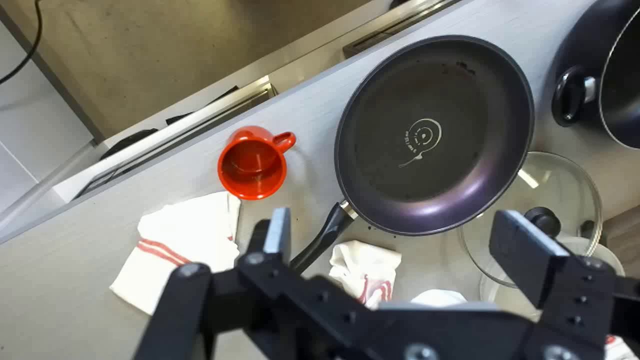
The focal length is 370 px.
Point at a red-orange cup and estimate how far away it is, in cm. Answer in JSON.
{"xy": [252, 168], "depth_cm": 58.2}
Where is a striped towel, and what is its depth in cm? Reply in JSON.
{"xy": [184, 225], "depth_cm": 59.4}
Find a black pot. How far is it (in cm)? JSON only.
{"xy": [584, 44], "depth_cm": 52.9}
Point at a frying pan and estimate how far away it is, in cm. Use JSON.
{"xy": [424, 100], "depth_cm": 58.3}
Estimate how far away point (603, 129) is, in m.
0.546
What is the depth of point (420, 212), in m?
0.647
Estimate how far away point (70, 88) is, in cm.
138.8
